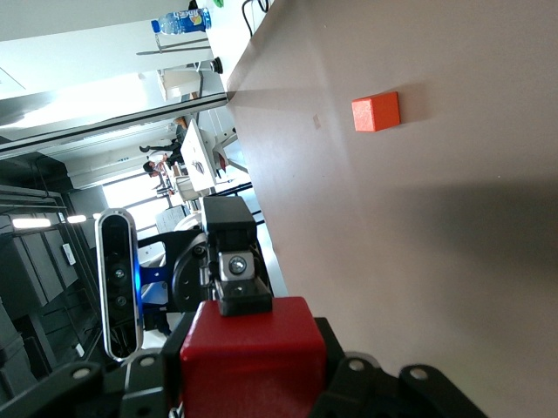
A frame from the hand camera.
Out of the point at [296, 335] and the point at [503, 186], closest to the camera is the point at [296, 335].
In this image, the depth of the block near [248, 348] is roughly 4.7 inches.
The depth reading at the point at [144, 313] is 9.6 inches.
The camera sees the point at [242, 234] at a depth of 7.0 inches.
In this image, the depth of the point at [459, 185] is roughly 17.4 inches.
